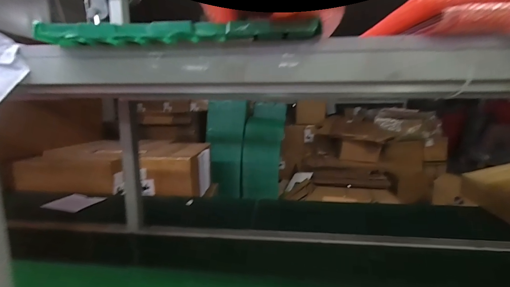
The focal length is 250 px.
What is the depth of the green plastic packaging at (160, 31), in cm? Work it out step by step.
Endpoints: (32, 35), (322, 31)
Physical span ~ 40.6 cm
Apparent span = sqrt((322 - 32)**2 + (35 - 31)**2) = 290 px
Distance from the camera = focal length * physical span / apparent span = 250 * 40.6 / 290 = 35.0 cm
